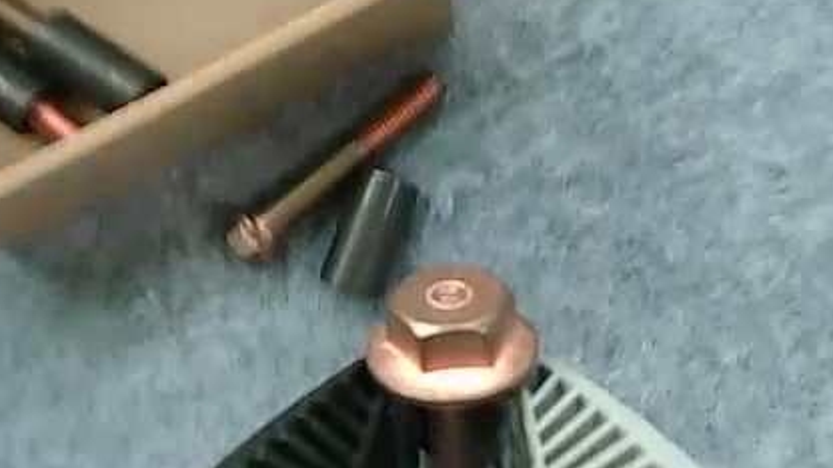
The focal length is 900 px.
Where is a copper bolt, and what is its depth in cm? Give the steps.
Pixel: (255, 239)
Opposite edges: (234, 254), (439, 97)
Span in the image = sqrt((439 - 234)**2 + (254 - 97)**2) = 258 px
Physical span ~ 7.3 cm
Distance from the camera = focal length * physical span / span in the image = 900 * 7.3 / 258 = 25.5 cm
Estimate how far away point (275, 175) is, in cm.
26.5
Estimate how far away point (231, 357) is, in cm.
26.4
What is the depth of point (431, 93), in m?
0.258
